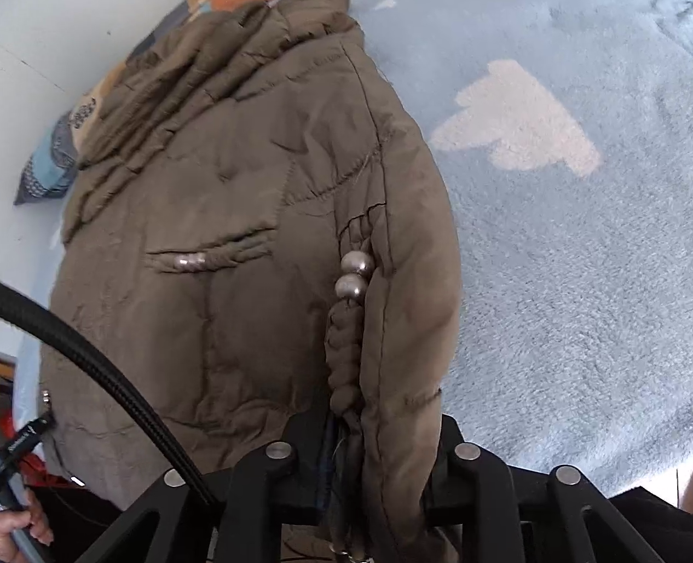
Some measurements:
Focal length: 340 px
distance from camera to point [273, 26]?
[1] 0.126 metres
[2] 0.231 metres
[2] 0.231 metres

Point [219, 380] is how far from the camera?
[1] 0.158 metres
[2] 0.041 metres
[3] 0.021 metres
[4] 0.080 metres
[1] 0.158 metres

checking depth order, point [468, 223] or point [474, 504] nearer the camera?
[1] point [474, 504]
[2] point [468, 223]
[1] point [474, 504]

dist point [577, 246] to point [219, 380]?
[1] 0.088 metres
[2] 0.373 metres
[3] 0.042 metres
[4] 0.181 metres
[4] 0.181 metres

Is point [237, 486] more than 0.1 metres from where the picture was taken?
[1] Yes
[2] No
[2] No

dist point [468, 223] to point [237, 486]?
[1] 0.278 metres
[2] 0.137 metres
[2] 0.137 metres

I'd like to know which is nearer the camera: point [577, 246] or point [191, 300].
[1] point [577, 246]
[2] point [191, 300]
[1] point [577, 246]

